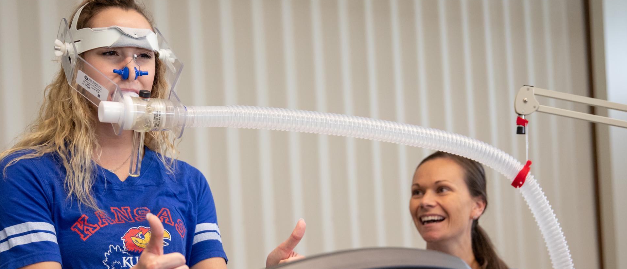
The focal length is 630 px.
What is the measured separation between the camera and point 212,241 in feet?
5.09

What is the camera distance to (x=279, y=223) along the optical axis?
2.81 m

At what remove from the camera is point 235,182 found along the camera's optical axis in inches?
108

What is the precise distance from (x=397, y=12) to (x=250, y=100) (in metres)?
0.91

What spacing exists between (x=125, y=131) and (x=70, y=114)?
0.14m

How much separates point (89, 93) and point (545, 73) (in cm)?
274

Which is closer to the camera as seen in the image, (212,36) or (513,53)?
(212,36)

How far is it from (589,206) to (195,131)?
7.31 feet

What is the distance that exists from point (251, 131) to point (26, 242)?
161 centimetres

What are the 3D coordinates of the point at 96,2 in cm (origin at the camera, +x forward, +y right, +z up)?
(156, -55, 33)

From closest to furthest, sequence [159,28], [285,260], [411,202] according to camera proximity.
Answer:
[285,260] → [411,202] → [159,28]

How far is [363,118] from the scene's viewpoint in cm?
149

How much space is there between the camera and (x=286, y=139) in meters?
2.86

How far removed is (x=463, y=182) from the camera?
2.24 metres

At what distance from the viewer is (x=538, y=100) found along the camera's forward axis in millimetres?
3391

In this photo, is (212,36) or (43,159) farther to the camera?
(212,36)

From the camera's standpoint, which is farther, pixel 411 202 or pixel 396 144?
pixel 396 144

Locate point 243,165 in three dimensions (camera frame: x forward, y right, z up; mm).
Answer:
(2767, -308, -135)

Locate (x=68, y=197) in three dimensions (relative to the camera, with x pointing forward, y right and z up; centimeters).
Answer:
(134, -53, -14)

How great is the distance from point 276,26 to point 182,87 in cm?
53

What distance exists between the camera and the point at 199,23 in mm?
2703

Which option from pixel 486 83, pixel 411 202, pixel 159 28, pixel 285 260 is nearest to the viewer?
pixel 285 260

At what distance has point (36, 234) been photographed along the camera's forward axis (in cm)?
125
